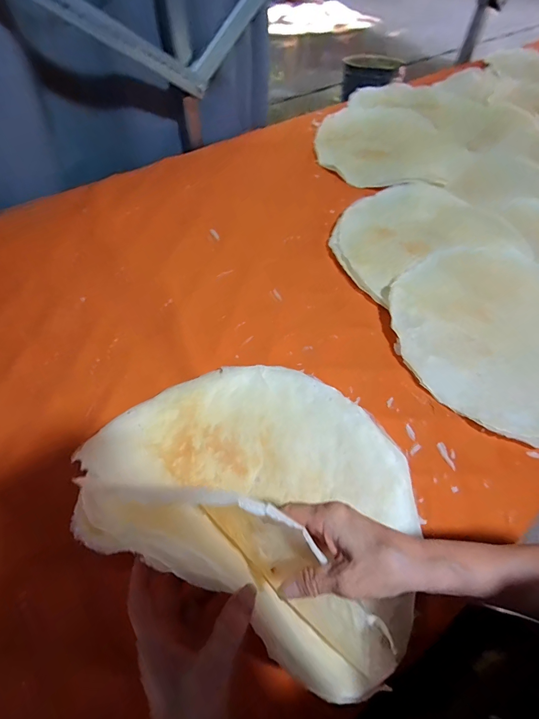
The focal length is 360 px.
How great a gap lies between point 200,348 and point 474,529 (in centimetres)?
44.1

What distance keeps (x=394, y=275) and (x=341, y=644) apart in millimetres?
564

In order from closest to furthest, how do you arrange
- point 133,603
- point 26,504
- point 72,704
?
point 133,603 → point 72,704 → point 26,504

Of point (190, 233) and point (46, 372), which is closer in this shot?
point (46, 372)

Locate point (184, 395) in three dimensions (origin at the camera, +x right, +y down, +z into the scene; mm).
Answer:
(-119, 50, 495)

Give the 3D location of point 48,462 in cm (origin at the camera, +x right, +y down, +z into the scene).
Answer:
(-28.9, 13.5, 46.6)

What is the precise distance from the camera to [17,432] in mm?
486

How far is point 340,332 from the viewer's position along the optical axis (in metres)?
0.589

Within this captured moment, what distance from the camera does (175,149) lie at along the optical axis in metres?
0.976

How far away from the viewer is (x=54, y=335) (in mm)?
576

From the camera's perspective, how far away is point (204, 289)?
63.3cm

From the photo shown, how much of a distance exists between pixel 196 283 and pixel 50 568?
459 mm

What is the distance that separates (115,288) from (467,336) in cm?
59.9

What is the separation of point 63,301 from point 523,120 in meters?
1.276

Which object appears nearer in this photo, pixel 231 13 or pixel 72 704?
pixel 72 704

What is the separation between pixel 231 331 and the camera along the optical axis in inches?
23.09

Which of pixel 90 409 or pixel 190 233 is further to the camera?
pixel 190 233

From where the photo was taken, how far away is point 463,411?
1.679 feet

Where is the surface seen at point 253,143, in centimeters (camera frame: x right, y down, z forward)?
(-4.2, -57.3, 94.3)

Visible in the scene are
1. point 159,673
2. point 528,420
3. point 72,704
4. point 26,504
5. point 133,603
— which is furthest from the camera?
point 528,420

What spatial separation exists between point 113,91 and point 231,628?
108.4 centimetres

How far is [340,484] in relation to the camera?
1.434 feet

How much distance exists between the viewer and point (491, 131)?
1.013 metres
